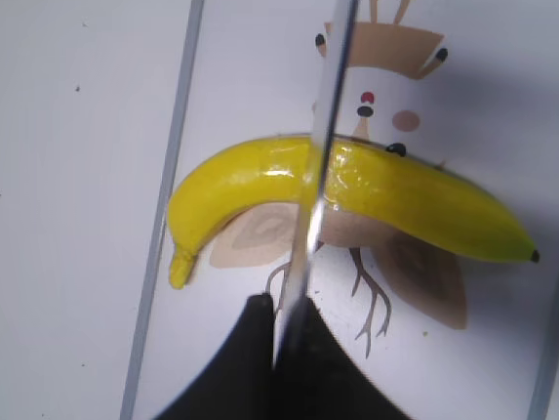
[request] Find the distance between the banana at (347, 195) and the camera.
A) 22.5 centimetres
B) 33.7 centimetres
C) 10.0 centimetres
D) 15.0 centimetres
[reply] A
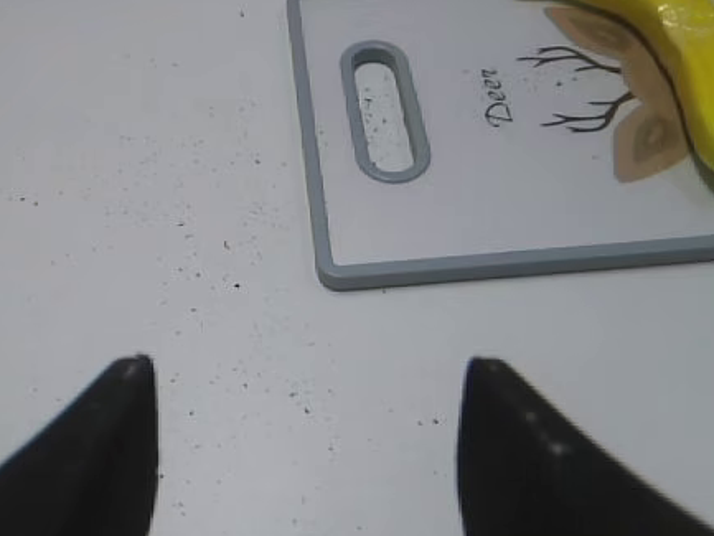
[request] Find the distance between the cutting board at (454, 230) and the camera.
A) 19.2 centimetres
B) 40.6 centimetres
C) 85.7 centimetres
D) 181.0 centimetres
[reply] B
